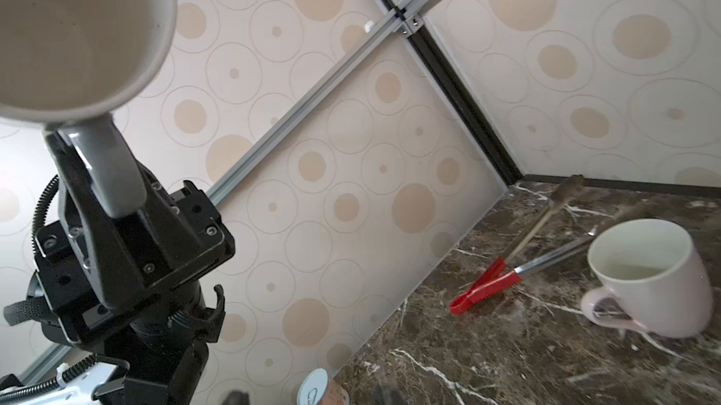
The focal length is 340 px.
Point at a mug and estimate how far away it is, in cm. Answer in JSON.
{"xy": [645, 263], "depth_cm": 37.7}
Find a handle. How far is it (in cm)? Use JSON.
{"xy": [95, 150], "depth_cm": 14.3}
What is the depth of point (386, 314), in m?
0.786
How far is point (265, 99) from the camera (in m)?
0.672
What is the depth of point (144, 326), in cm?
24.1
